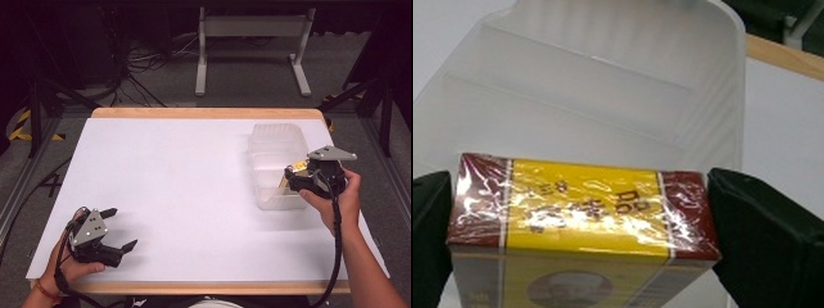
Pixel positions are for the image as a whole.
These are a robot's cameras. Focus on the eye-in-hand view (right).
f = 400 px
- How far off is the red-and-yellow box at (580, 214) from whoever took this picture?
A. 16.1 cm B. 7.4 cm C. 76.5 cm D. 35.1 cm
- B
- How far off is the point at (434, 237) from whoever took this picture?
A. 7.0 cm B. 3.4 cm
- A
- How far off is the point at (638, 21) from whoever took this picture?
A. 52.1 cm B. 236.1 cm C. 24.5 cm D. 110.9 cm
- C
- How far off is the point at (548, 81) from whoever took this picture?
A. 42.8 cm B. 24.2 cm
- B
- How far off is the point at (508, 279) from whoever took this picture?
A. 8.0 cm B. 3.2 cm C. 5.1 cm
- A
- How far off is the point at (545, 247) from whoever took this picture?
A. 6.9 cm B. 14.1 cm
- A
